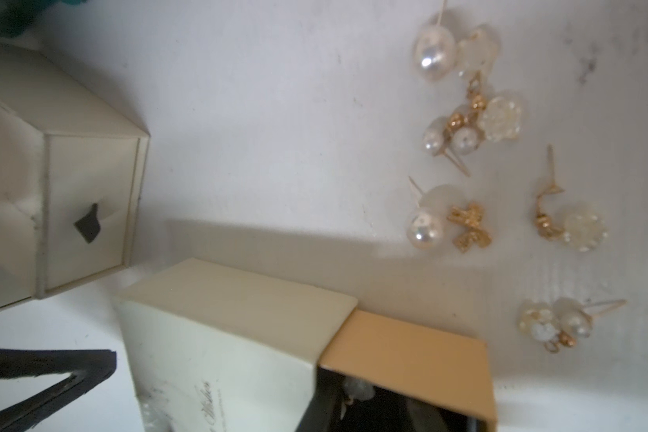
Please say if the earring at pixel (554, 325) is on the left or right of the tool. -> right
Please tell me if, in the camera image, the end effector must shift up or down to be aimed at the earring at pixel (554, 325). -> up
